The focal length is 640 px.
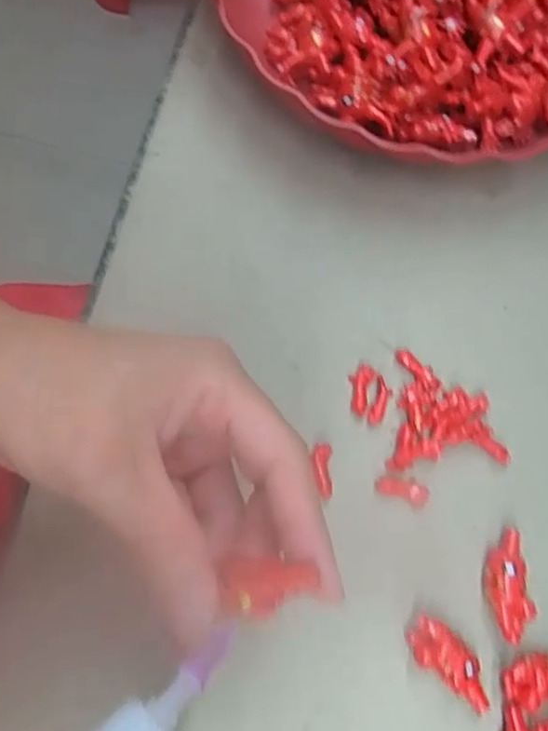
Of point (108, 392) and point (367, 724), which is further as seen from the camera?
point (367, 724)

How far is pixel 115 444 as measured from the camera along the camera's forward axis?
185 millimetres

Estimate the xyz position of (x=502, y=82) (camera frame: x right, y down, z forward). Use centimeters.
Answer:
(11.8, -14.6, 30.9)

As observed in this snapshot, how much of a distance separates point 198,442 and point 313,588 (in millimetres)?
62

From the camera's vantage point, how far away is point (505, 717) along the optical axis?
0.285 m

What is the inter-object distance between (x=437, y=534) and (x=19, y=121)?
1592mm

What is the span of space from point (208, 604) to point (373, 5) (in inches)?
11.38

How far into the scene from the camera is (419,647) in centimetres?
28.1

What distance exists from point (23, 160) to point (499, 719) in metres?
1.188

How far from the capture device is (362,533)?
0.293m

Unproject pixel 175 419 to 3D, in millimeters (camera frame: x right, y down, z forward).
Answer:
(-31, 15, 204)

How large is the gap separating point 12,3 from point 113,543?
4.660ft

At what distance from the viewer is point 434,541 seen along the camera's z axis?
299mm

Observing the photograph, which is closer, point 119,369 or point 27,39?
point 119,369

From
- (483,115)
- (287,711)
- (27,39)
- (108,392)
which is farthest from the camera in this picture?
(27,39)

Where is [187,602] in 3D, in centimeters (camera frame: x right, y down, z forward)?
(-2.4, 6.3, 18.8)

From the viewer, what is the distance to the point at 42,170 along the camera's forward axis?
3.918 feet

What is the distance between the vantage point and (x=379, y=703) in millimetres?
283

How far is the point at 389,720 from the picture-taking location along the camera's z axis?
0.283m

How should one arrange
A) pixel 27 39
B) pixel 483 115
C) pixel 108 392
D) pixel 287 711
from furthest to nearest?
pixel 27 39
pixel 483 115
pixel 287 711
pixel 108 392

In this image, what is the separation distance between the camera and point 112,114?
4.614 ft

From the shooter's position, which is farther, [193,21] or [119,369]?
[193,21]

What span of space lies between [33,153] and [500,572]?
1.145 metres
